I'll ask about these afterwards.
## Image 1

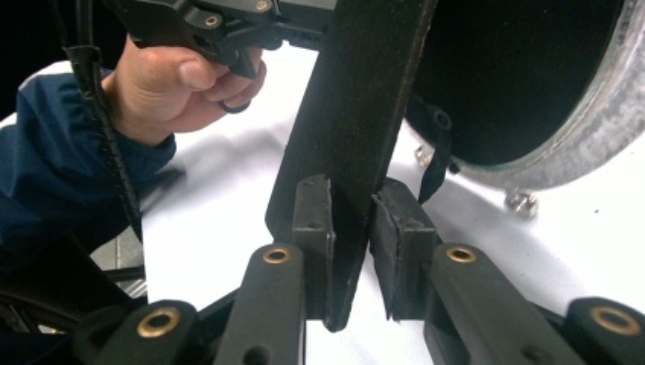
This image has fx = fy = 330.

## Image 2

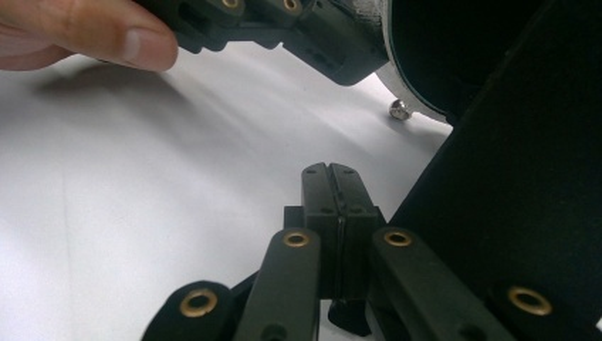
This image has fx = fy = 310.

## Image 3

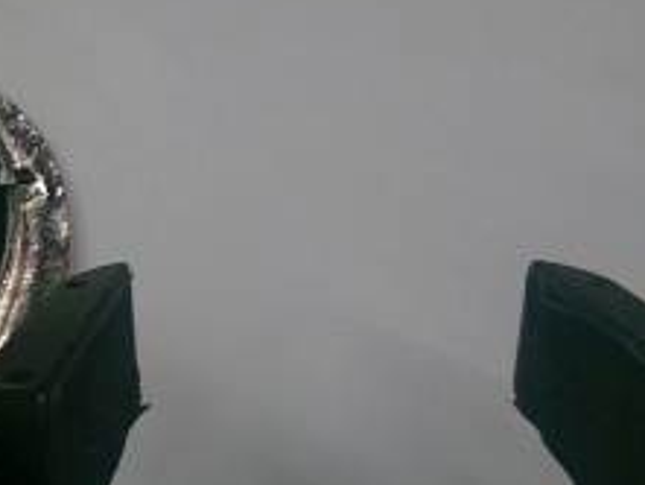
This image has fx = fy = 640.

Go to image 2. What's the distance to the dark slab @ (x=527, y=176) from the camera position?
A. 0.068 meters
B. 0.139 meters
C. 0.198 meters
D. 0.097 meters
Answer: A
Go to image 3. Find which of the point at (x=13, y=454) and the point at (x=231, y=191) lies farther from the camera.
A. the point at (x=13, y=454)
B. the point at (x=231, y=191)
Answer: B
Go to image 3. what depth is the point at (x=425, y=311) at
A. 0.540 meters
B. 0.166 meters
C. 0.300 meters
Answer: B
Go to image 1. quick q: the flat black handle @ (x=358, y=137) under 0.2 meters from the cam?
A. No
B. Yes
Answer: B
